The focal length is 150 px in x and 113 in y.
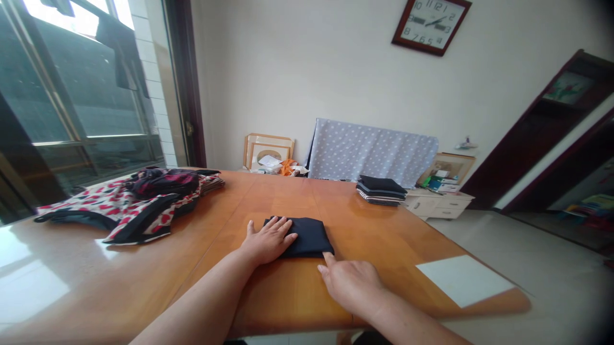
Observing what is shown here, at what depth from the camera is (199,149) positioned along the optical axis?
1.35m

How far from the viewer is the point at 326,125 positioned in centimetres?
132.3

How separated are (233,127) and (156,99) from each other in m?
0.58

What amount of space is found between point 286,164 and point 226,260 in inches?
49.59

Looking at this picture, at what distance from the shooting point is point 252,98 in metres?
1.48

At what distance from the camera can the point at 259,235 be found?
0.37 metres

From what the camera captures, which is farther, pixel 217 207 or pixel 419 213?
pixel 419 213

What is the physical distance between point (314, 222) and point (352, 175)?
126.0 centimetres

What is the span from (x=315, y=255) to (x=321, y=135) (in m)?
1.23

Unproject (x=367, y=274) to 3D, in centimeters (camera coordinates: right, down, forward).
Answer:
(10.5, 23.1, 27.3)

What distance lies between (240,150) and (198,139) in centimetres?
39.5

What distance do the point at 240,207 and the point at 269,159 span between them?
1.10 metres

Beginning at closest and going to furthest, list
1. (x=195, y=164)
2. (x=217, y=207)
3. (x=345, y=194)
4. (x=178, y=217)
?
1. (x=178, y=217)
2. (x=217, y=207)
3. (x=345, y=194)
4. (x=195, y=164)

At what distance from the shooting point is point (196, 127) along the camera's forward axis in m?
1.26

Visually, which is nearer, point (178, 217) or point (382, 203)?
point (178, 217)

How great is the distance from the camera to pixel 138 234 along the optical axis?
0.36 metres

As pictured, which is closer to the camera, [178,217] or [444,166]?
[178,217]

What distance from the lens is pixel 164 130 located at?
1.25 metres

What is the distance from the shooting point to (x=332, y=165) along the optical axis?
154.0 centimetres

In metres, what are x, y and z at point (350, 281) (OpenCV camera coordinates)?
(0.072, 0.240, 0.264)

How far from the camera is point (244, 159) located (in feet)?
5.38

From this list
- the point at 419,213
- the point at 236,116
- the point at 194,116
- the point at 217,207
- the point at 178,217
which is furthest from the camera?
the point at 419,213

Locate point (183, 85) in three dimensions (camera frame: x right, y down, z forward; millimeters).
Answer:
(-857, -830, 1049)
